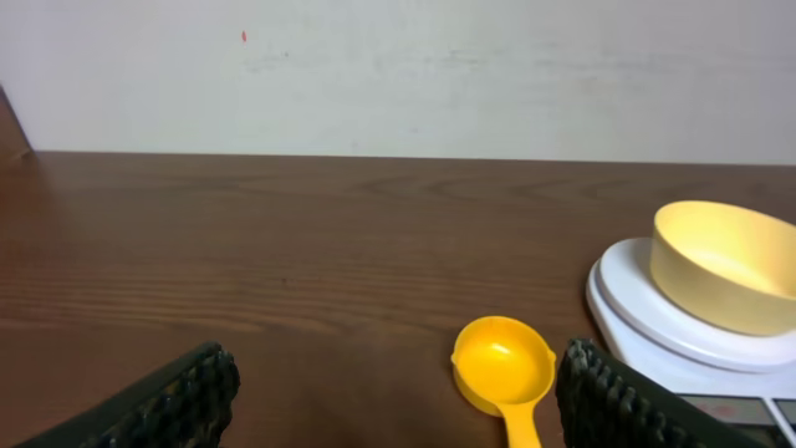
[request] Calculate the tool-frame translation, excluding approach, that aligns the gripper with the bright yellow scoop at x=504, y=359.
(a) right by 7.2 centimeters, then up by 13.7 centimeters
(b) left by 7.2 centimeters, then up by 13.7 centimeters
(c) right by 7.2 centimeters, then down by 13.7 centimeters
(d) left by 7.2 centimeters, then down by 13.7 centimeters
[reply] c
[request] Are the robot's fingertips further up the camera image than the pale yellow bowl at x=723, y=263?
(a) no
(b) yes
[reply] a
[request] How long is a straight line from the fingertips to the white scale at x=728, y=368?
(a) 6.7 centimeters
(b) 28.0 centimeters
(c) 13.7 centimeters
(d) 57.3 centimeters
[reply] b
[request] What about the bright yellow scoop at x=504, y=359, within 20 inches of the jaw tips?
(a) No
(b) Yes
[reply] b
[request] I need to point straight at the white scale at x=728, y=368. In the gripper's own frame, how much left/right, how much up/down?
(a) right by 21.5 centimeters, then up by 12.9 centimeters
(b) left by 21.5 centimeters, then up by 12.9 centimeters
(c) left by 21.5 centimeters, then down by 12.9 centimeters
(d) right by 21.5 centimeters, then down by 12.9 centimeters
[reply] d
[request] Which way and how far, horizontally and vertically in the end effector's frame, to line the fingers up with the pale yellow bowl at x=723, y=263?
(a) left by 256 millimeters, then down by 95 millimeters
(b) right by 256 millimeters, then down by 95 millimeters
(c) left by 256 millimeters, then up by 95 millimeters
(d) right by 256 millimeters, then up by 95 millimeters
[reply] b
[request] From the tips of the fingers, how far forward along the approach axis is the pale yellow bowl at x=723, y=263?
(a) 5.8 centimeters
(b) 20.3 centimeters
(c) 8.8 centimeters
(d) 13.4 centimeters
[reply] b
